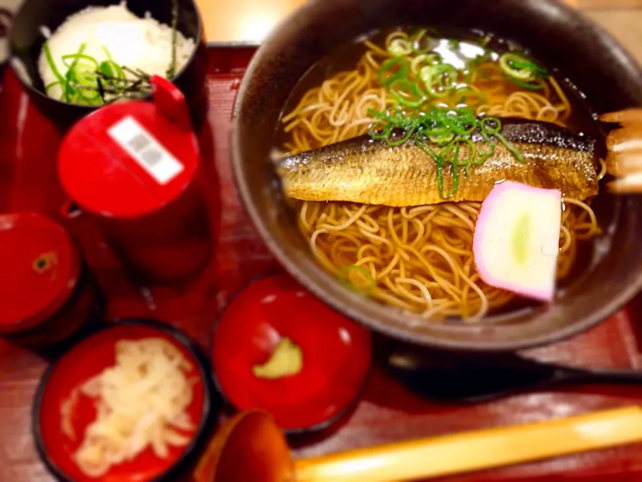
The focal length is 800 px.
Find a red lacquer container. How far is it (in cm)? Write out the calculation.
Pixel: (142, 184)
Edge pixels: (112, 104), (176, 280)
Size in pixels = √((176 − 112)² + (280 − 104)²) = 187 px
Physical size ≈ 9.3 cm
Depth = focal length × physical size / size in pixels = 800 × 9.3 / 187 = 39.8 cm
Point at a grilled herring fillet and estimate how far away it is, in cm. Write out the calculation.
Pixel: (418, 169)
Edge pixels: (282, 177), (595, 158)
Size in pixels = √((595 − 282)² + (177 − 158)²) = 314 px
Physical size ≈ 14.2 cm
Depth = focal length × physical size / size in pixels = 800 × 14.2 / 314 = 36.2 cm
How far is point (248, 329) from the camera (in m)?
0.440
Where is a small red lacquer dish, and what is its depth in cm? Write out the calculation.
Pixel: (315, 341)
Edge pixels: (223, 313), (358, 396)
Size in pixels = √((358 − 223)² + (396 − 313)²) = 158 px
Physical size ≈ 8.6 cm
Depth = focal length × physical size / size in pixels = 800 × 8.6 / 158 = 43.5 cm
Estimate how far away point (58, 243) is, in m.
0.420
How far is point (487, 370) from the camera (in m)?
0.418
